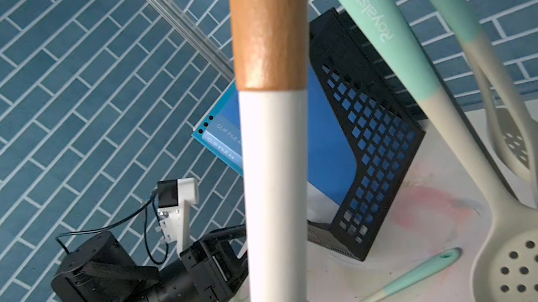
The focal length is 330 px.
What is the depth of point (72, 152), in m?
0.739
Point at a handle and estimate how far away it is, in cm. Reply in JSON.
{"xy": [444, 260], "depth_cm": 44.1}
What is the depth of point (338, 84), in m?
0.537
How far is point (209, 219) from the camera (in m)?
0.896
